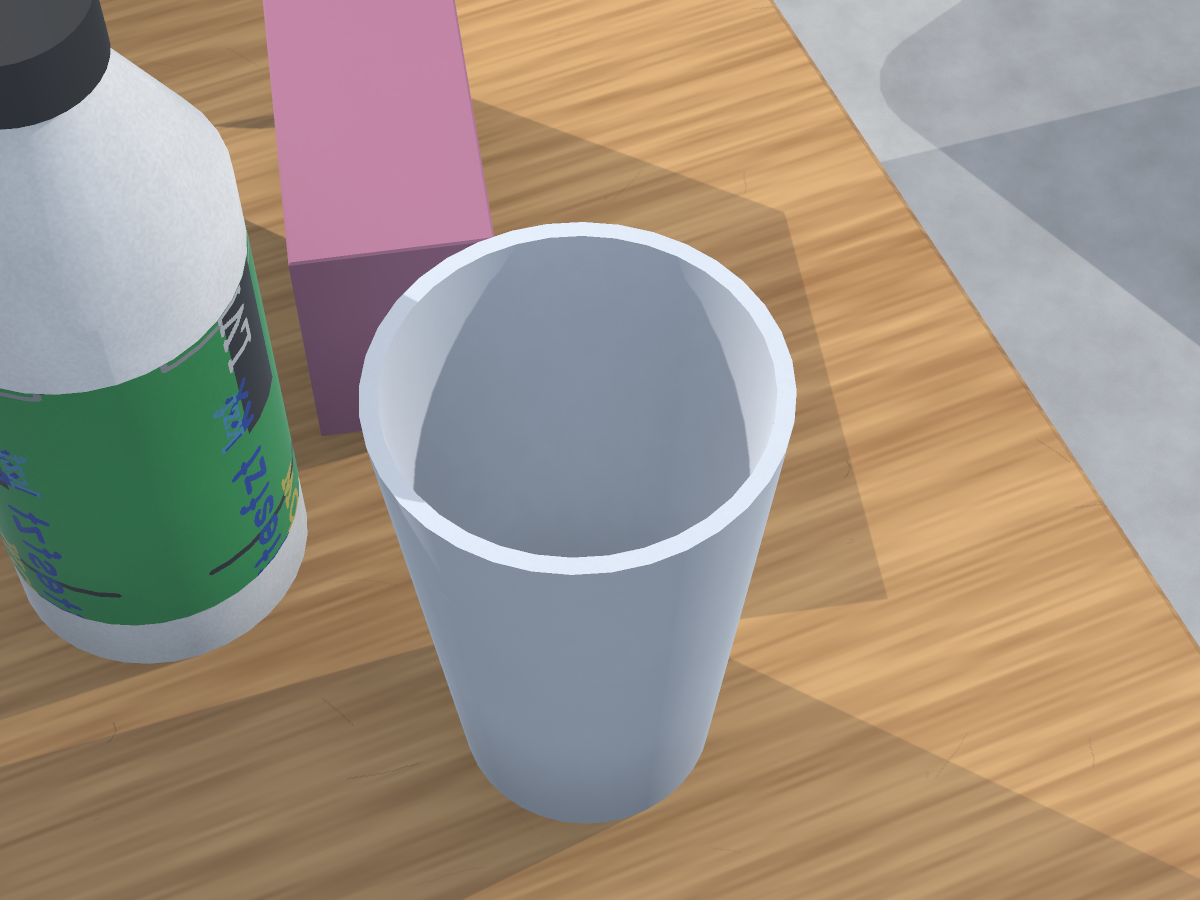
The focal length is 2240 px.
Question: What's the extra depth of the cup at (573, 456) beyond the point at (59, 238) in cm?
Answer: Depth difference is 5.9 cm.

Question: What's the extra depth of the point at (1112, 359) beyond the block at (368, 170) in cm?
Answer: Depth difference is 113.1 cm.

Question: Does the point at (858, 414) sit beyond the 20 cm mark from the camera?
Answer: yes

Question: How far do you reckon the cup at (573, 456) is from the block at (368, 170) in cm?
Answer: I'd say 7.6 cm.

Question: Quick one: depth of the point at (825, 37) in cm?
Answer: 175.5 cm from the camera.

